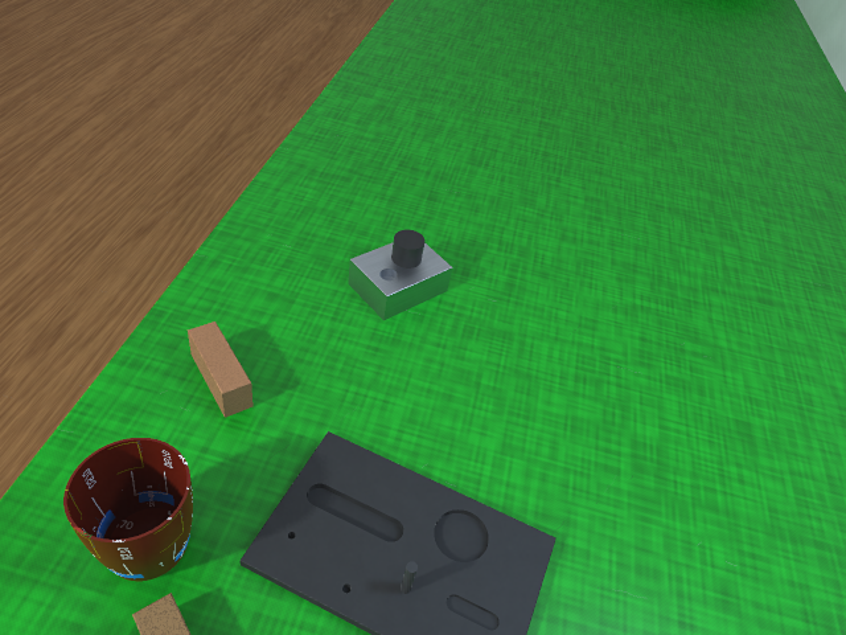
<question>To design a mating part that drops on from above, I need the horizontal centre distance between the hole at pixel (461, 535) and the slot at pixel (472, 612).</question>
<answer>55 millimeters.</answer>
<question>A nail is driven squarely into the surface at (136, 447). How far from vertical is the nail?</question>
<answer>88°.</answer>
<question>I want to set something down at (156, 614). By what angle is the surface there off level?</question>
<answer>0°.</answer>
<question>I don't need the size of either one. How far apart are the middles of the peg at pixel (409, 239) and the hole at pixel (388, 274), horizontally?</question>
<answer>32 millimeters.</answer>
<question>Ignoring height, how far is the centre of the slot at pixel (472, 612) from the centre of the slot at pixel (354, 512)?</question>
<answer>108 millimeters.</answer>
